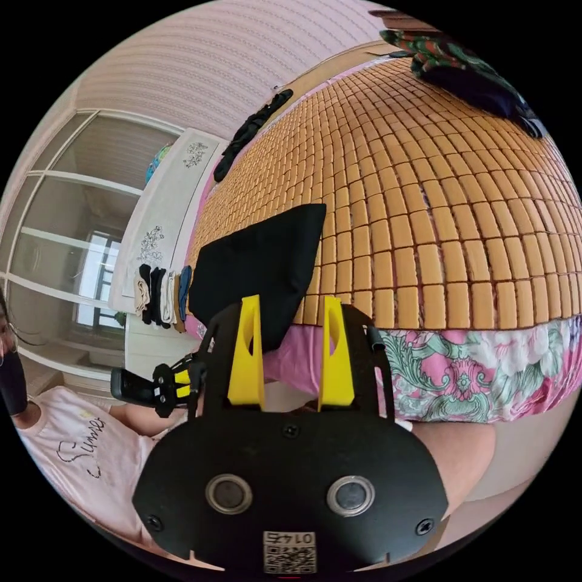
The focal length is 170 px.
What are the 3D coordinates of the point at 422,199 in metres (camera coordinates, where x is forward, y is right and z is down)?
(0.151, 0.161, -0.119)

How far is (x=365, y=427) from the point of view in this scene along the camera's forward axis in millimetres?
43

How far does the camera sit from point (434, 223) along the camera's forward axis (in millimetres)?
142

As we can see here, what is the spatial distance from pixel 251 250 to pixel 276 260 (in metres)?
0.086

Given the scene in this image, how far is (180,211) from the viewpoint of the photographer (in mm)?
1079

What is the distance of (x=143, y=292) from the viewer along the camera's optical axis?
68.2 centimetres

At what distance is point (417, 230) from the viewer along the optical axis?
0.157m

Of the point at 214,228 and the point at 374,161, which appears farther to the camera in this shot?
the point at 214,228

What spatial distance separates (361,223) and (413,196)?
0.268 ft

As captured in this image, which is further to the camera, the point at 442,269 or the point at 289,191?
the point at 289,191

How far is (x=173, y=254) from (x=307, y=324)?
50.90 inches

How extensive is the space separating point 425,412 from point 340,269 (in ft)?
0.707

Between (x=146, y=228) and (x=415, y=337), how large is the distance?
155.5cm

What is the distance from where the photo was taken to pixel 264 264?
1.008 feet

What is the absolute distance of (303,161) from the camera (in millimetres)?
336

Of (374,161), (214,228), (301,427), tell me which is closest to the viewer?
(301,427)

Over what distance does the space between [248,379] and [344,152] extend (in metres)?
0.388

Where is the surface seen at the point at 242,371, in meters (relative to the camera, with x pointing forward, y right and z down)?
(0.068, -0.022, 0.032)

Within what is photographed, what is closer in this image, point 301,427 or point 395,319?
point 301,427

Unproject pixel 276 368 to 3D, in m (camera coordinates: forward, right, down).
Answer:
(0.281, -0.026, 0.125)

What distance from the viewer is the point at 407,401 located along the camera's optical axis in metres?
0.145

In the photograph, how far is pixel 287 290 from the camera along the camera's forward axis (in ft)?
0.853

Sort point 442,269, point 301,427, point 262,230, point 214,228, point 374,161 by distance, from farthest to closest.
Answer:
point 214,228, point 262,230, point 374,161, point 442,269, point 301,427
